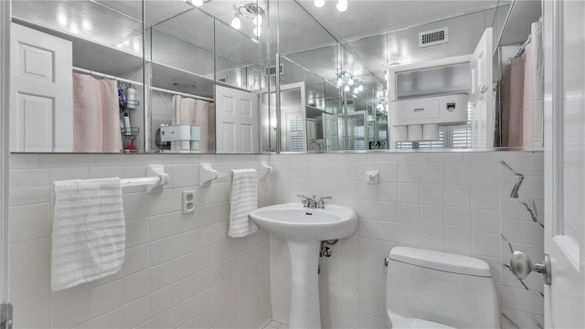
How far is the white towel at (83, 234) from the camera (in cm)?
95.2
